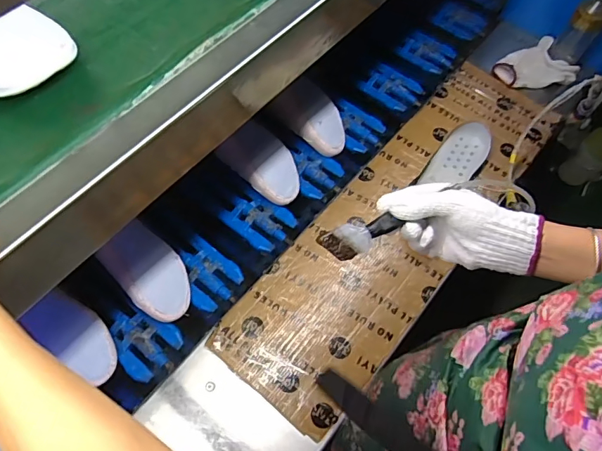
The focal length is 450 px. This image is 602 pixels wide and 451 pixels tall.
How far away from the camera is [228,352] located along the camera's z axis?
66.8 centimetres

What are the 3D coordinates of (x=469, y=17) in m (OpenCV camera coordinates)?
(0.380, -0.470, 1.015)

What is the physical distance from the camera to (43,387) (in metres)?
0.264

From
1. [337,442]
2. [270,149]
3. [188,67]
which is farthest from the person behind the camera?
[270,149]

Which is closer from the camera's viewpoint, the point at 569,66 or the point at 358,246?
the point at 358,246

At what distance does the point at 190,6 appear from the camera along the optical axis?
44.9 cm

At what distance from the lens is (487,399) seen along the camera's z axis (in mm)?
374

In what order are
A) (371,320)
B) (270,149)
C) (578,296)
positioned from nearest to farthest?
(578,296), (371,320), (270,149)

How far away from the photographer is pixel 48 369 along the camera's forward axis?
278 millimetres

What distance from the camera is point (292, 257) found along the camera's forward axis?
74.4 cm

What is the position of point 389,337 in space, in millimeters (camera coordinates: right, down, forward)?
(136, 171, 692)

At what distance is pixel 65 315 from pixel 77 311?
0.63 inches

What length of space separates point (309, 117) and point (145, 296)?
425mm

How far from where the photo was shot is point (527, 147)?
33.25 inches

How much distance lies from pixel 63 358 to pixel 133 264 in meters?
0.158

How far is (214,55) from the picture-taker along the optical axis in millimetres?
434

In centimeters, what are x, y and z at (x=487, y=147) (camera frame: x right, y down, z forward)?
(33.3, -14.0, 80.2)

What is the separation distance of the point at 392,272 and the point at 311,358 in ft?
0.629

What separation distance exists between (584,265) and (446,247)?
0.127 m

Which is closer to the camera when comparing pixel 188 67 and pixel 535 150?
pixel 188 67

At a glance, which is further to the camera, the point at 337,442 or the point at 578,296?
the point at 337,442

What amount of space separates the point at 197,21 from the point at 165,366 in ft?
1.598

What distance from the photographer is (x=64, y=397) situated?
26.4 cm
